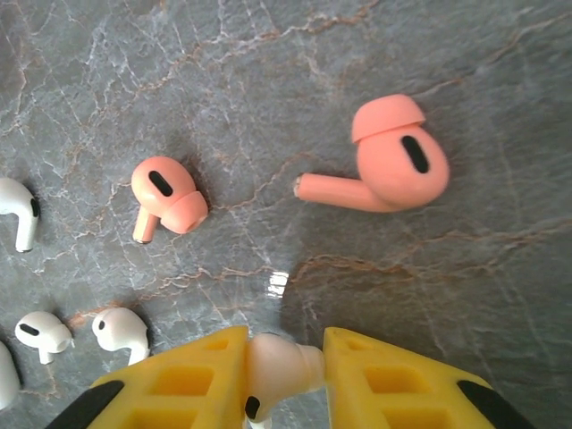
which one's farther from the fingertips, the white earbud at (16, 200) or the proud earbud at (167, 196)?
the white earbud
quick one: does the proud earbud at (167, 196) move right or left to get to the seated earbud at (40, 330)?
left
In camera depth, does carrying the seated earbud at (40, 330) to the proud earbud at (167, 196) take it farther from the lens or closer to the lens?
closer
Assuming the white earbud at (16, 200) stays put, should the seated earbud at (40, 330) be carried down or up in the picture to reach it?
up
